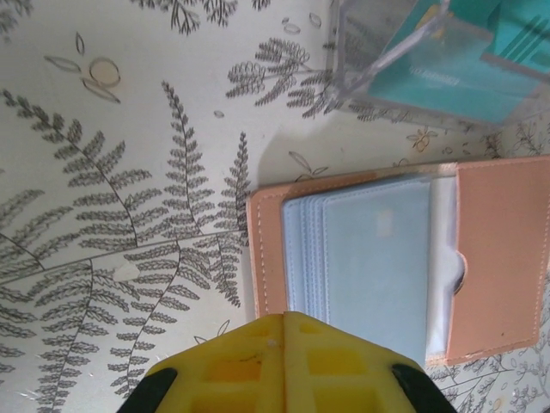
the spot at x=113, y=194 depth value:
10cm
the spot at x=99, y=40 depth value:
9cm
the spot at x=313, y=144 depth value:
13cm
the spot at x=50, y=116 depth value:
9cm
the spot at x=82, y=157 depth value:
9cm
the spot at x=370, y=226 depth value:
13cm
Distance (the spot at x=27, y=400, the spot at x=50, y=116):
8cm
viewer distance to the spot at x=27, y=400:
10cm
